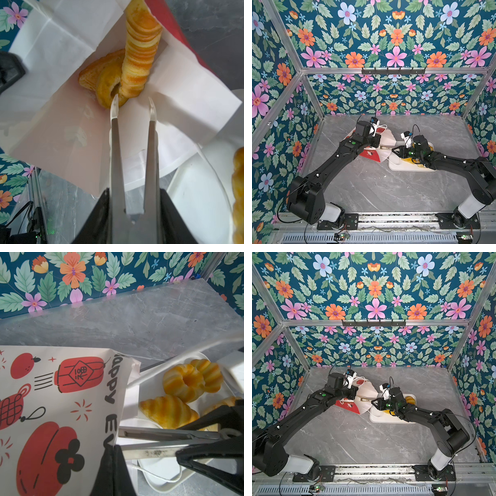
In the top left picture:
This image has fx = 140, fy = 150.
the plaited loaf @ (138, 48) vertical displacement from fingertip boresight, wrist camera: 0.08 m up
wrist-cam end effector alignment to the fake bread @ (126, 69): 0.01 m left and 0.06 m up
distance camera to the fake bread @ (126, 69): 0.19 m
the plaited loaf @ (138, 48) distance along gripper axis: 0.12 m
